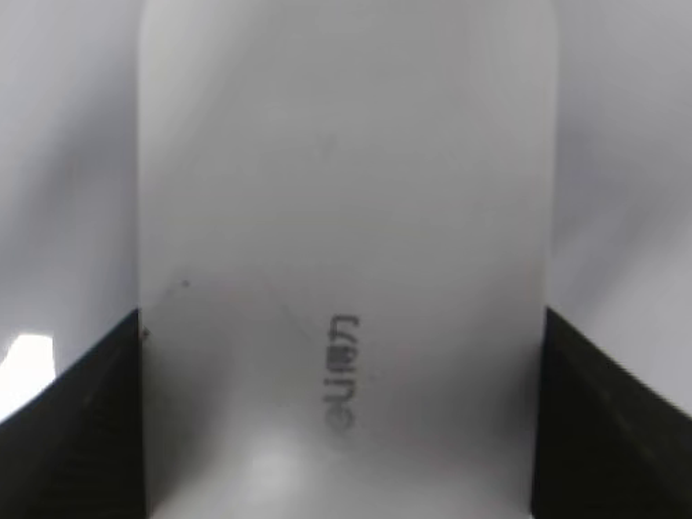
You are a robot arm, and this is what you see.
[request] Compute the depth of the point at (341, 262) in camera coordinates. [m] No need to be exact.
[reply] Approx. 0.10 metres.
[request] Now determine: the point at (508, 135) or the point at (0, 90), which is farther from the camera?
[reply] The point at (0, 90).
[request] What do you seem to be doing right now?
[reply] I seem to be gripping, or about to grip, a whitish-grey object.
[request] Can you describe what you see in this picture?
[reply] A blurry close-up of a smooth, whitish-grey object with small dark sideways lettering that includes Chinese characters, sitting between two dark gripper fingers over a pale, shiny surface.
